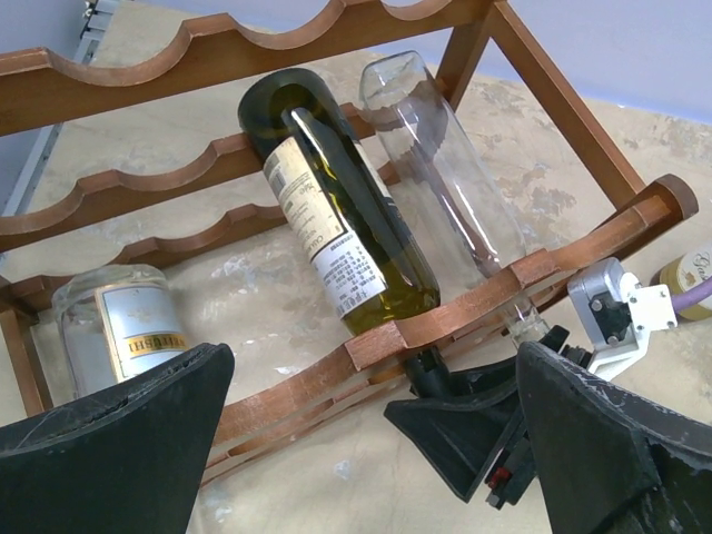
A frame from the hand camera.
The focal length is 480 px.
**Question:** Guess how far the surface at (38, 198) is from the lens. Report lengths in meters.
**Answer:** 0.51 m

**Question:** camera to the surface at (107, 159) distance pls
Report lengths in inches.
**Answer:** 21 in

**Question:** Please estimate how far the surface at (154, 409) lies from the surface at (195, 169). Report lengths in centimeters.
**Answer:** 31 cm

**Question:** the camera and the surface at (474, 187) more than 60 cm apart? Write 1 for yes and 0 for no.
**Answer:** 0

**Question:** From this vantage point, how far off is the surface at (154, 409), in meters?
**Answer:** 0.11 m

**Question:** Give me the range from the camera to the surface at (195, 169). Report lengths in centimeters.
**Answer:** 38 cm

